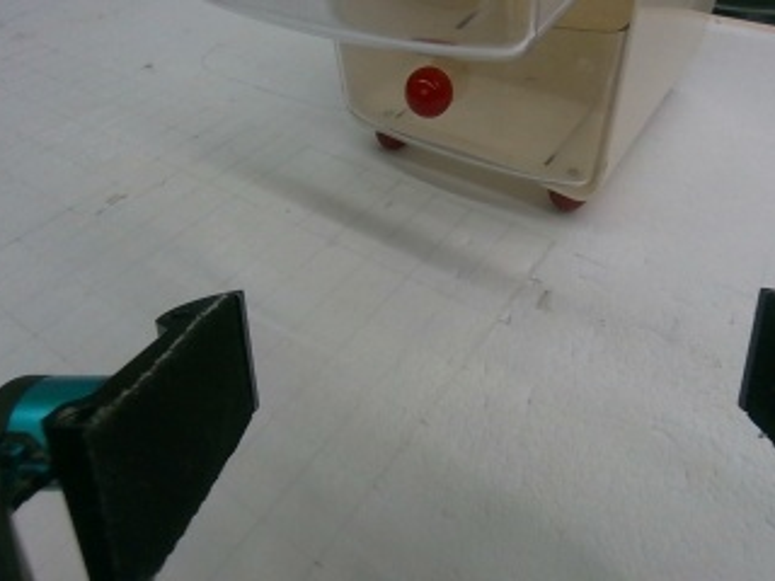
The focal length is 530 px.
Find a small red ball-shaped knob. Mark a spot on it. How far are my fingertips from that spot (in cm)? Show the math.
Where the fingertips would meet: at (481, 320), depth ≈ 11.2 cm
Small red ball-shaped knob: at (427, 85), depth ≈ 18.3 cm
Ahead = object depth - fingertip depth = 18.3 - 11.2 = 7.1 cm
Right of the fingertips ≈ -1.3 cm
Down from the fingertips ≈ -7.7 cm
Distance = √(ahead² + right² + down²) = √(7.1² + (-1.3)² + (-7.7)²) = 10.6 cm
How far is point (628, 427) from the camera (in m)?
0.157
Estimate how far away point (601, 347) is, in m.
0.177
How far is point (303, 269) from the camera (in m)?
0.205
